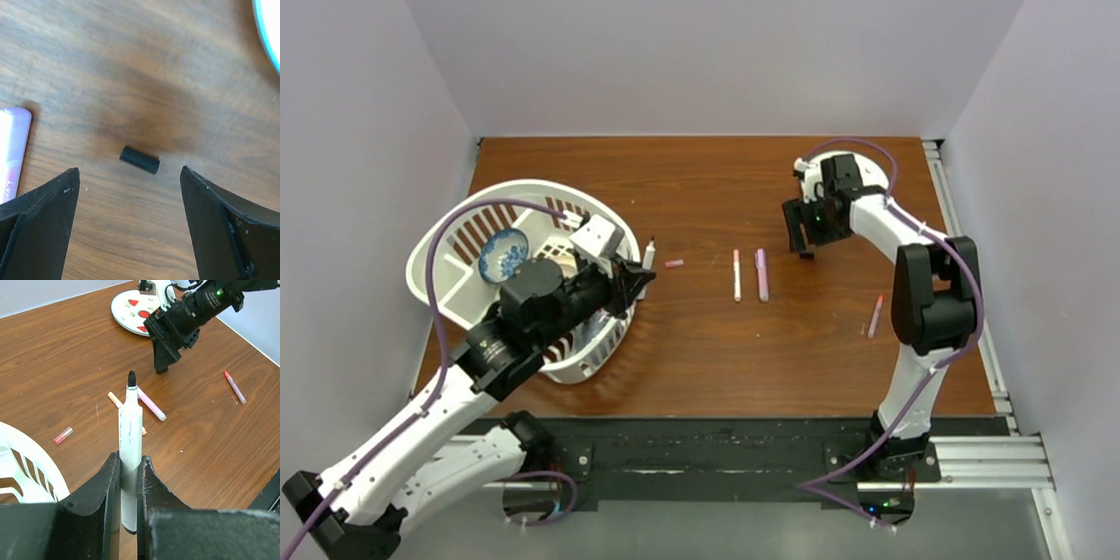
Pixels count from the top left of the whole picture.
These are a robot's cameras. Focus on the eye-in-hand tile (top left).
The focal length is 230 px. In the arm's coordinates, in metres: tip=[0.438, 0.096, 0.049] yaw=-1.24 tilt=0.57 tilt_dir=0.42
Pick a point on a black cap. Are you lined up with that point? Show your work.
Black cap: at (139, 160)
Spot straight below the gripper: (131, 154)
Offset right in the picture ≈ 0.006 m
Offset up in the picture ≈ -0.004 m
Picture right, in the arm's axes = (cos(yaw), sin(yaw)) = (cos(-1.24), sin(-1.24)) = (0.325, -0.946)
Picture up, in the arm's axes = (-sin(yaw), cos(yaw)) = (0.946, 0.325)
Move = offset right × picture right + offset up × picture up = 0.006 × (0.325, -0.946) + (-0.004) × (0.946, 0.325) = (-0.002, -0.007) m
Target = tip + move = (0.438, 0.096) + (-0.002, -0.007) = (0.436, 0.089) m
Distance to move = √((-0.002)² + (-0.007)²) = 0.007 m
Lined up (within 0.02 m)? 0.007 < 0.02, so yes
